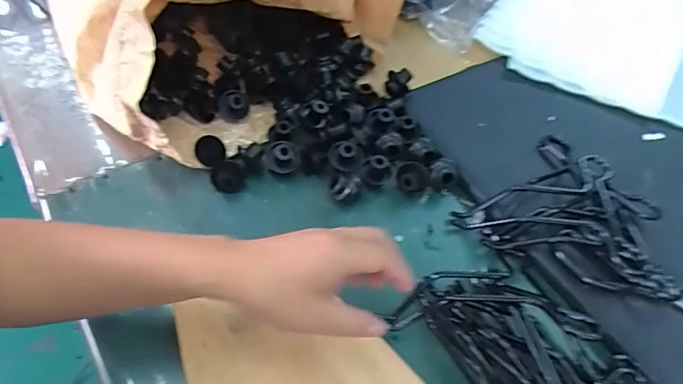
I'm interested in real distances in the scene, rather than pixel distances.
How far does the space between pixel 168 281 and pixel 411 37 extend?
1.824 feet

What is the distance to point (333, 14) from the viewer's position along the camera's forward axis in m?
0.606

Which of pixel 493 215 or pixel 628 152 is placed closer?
pixel 493 215

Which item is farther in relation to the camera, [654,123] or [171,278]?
[654,123]

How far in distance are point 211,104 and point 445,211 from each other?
1.086ft

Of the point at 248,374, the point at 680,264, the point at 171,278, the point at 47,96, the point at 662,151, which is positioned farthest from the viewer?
the point at 662,151

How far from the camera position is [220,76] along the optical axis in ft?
2.091

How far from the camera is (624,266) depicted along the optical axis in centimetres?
51.7

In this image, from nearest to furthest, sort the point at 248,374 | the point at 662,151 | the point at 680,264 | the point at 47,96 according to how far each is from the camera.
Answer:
the point at 248,374 → the point at 680,264 → the point at 47,96 → the point at 662,151

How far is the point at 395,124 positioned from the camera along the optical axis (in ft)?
2.001

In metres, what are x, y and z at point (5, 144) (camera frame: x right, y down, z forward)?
(-1.152, -0.164, 1.472)

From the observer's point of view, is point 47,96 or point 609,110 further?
point 609,110

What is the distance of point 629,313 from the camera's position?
1.684 ft

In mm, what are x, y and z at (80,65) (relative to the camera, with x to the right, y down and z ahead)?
(-342, -165, 576)

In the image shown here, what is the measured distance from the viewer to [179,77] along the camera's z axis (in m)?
0.613

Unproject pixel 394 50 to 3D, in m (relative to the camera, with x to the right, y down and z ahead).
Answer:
(0.073, -0.203, 0.678)

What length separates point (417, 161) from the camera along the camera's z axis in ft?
1.941

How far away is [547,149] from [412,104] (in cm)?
18.5

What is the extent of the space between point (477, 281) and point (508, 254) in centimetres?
6.9

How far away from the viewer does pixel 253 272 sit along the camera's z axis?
33.6 cm

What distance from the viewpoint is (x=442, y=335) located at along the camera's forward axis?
1.565 ft

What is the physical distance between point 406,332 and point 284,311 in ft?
0.606

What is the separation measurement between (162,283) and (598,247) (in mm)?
467
